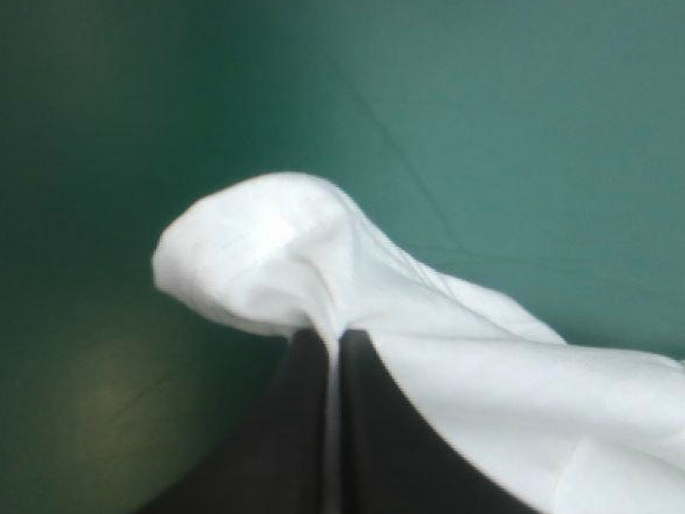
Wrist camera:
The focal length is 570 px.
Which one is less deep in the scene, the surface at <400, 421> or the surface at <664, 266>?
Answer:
the surface at <400, 421>
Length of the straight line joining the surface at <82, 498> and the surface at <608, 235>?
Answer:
approx. 25.3 centimetres
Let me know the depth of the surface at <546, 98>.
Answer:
approx. 25.1 centimetres
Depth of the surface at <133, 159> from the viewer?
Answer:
approx. 25.8 centimetres
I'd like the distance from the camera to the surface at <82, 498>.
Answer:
approx. 25.5 centimetres
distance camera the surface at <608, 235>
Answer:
approx. 25.0 centimetres
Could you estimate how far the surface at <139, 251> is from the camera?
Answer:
approx. 25.7 centimetres
